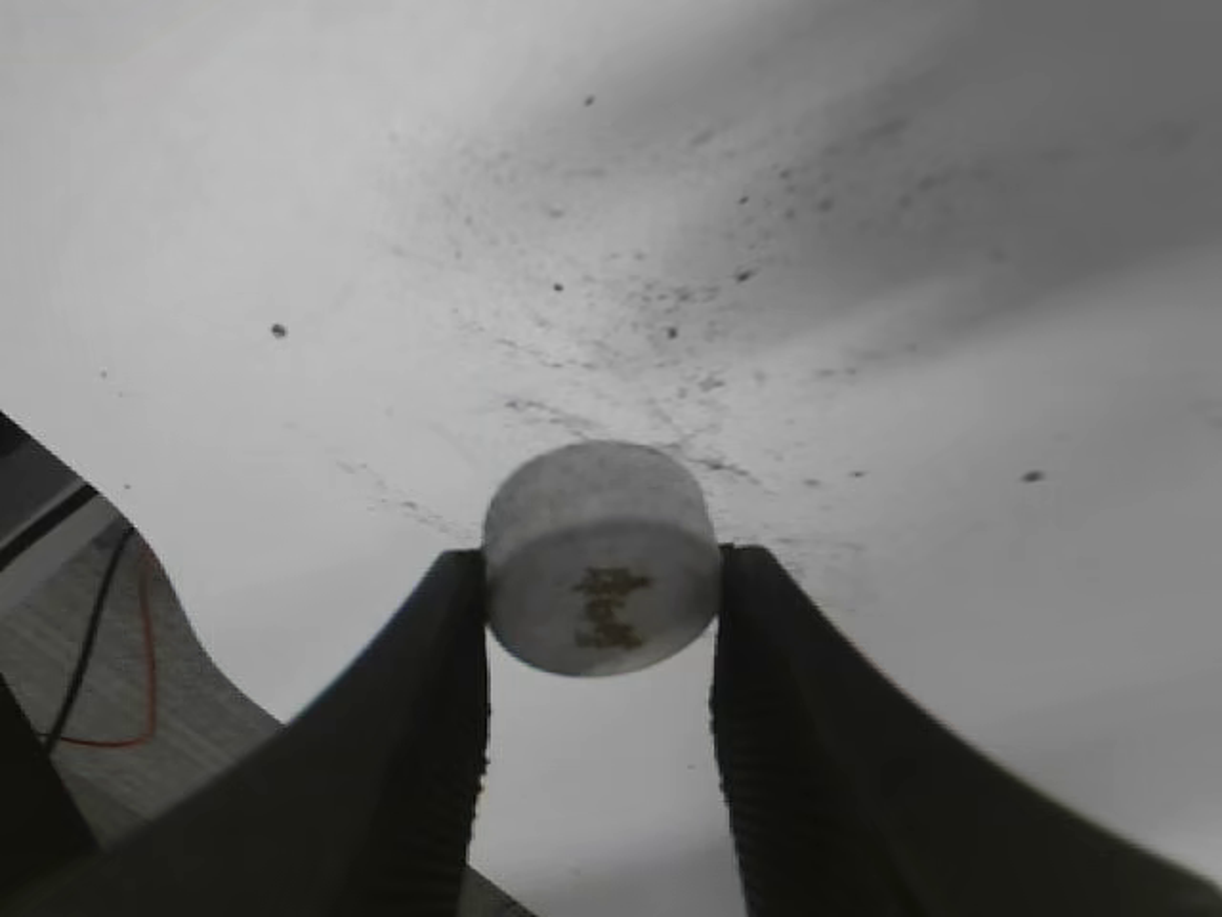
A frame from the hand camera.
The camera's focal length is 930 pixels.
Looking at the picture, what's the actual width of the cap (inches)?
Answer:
1.1
